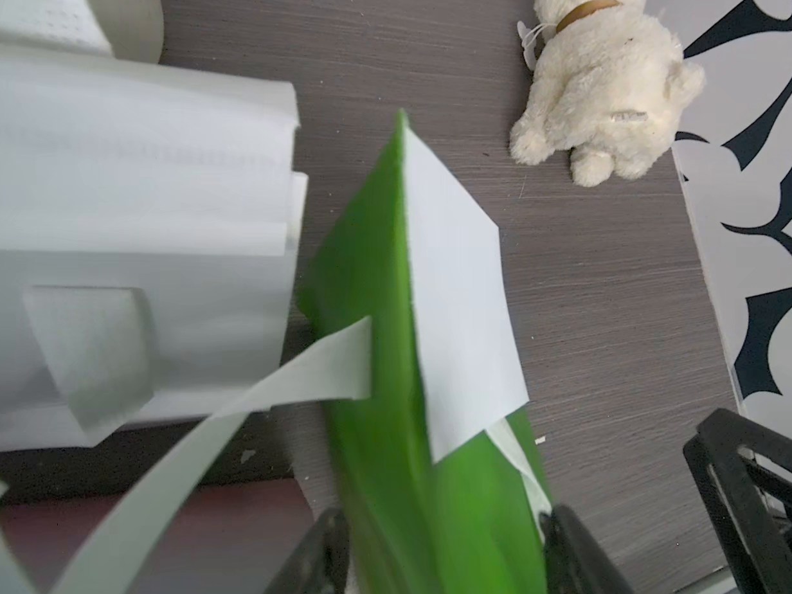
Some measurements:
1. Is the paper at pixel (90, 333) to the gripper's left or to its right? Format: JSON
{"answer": "left"}
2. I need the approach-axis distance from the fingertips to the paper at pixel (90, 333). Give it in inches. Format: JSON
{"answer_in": 1.9}
